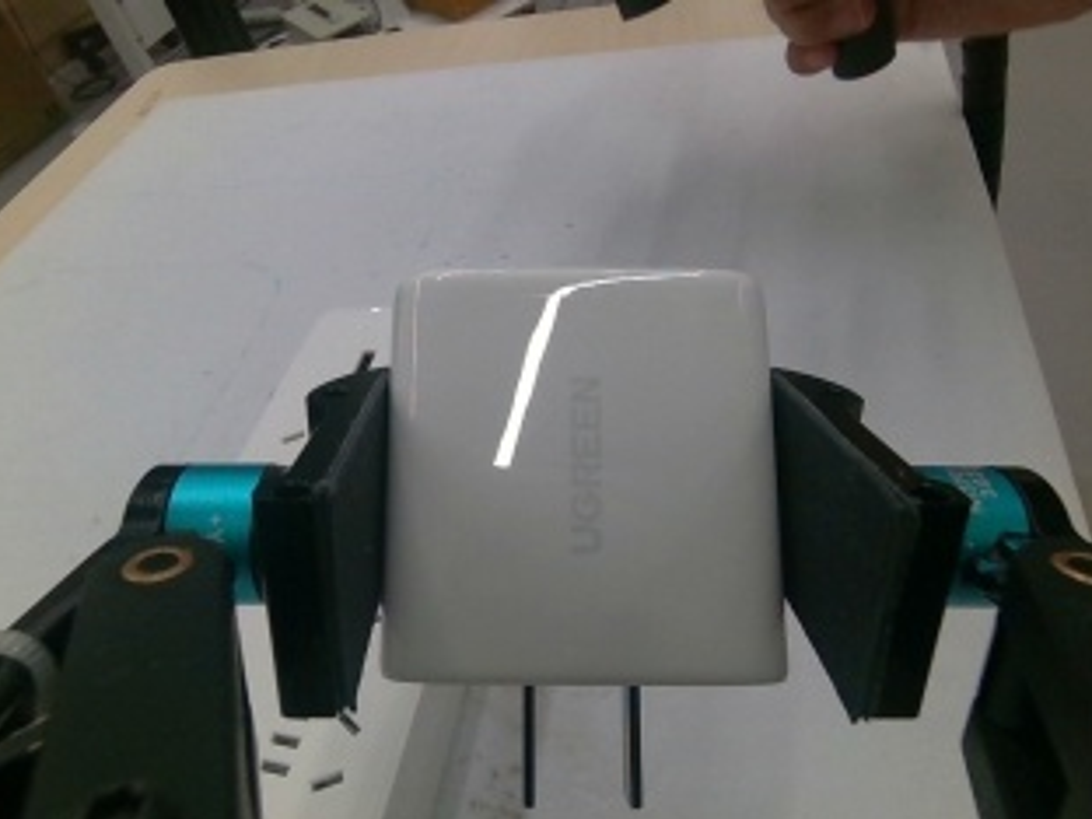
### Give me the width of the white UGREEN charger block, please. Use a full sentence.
To fit around the white UGREEN charger block, the fingers should spread 4.7 cm.

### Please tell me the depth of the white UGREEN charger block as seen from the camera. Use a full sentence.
From the viewpoint of this photo, the white UGREEN charger block is 9.2 cm away.

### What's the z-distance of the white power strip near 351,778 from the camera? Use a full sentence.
Relative to the camera, the white power strip near 351,778 sits at a depth of 17.4 cm.

